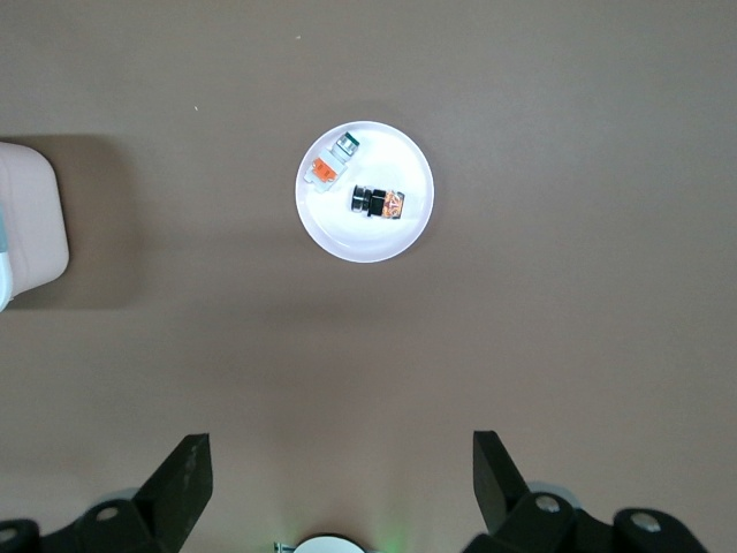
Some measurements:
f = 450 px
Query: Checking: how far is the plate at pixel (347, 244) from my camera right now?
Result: The camera is 61.9 cm from the plate at pixel (347, 244).
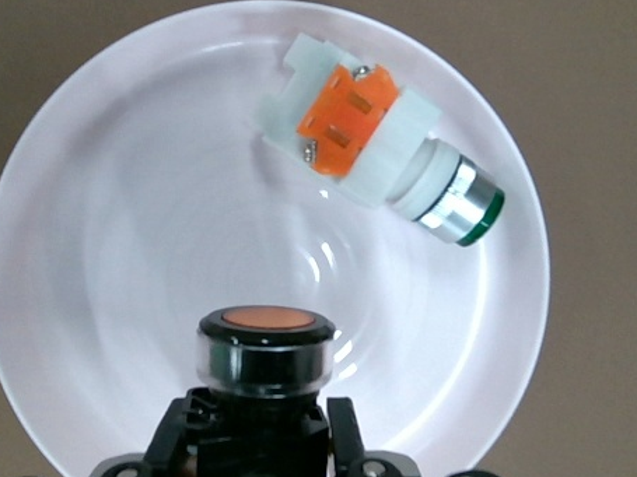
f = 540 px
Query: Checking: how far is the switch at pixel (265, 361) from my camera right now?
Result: The camera is 12.2 cm from the switch at pixel (265, 361).
